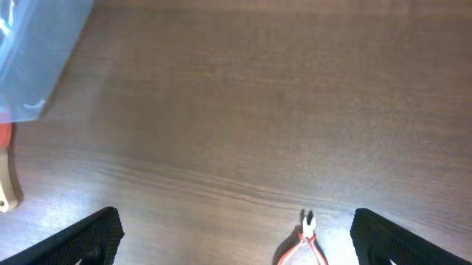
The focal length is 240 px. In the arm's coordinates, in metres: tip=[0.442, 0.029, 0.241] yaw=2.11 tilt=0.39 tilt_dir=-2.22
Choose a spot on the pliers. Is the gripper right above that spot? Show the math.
Pliers: at (307, 235)
Where the gripper would land: (261, 145)
Offset right in the image ≈ 0.067 m
Offset up in the image ≈ -0.126 m
Image right, in the arm's axes = (cos(yaw), sin(yaw)) = (cos(2.11), sin(2.11)) = (-0.513, 0.858)
Image up, in the arm's axes = (-sin(yaw), cos(yaw)) = (-0.858, -0.513)
Move = offset right * image right + offset up * image up = 0.067 * (-0.513, 0.858) + (-0.126) * (-0.858, -0.513) = (0.074, 0.122) m
Goal = tip + move = (0.442, 0.029) + (0.074, 0.122) = (0.516, 0.151) m
Distance to move = sqrt(0.074^2 + 0.122^2) = 0.143 m
Lined up (within 0.02 m)? 0.143 >= 0.02, so no
